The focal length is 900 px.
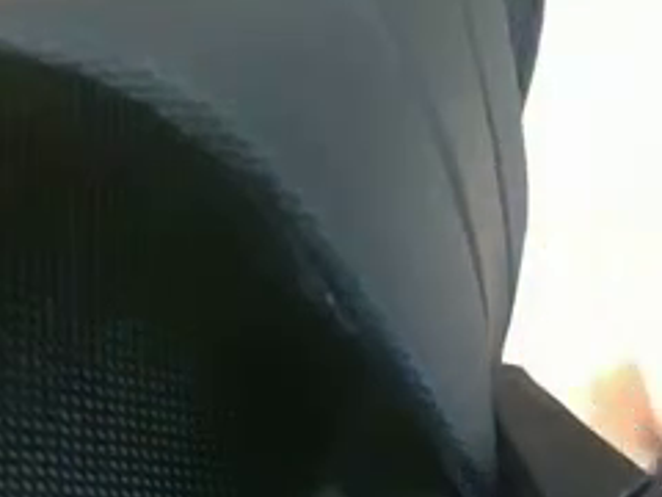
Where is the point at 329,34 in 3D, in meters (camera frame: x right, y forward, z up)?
(0.000, 0.090, 0.021)

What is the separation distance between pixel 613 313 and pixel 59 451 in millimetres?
216

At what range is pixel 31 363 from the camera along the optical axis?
0.417 feet

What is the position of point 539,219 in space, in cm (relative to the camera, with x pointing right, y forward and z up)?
(6.7, 28.3, 0.9)

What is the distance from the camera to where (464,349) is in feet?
0.280

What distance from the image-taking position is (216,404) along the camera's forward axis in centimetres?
13.9

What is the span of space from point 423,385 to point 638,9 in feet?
0.759

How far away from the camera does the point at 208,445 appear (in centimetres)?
13.8

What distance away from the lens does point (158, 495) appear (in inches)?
5.23

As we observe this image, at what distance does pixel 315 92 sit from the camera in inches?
3.23

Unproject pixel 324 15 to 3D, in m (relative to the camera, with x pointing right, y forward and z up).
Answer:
(-0.001, 0.091, 0.024)

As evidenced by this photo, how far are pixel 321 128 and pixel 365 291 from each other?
0.052ft

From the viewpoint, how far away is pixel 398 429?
0.283 feet

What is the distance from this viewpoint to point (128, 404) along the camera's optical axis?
13.4cm

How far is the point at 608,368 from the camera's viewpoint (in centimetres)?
30.2
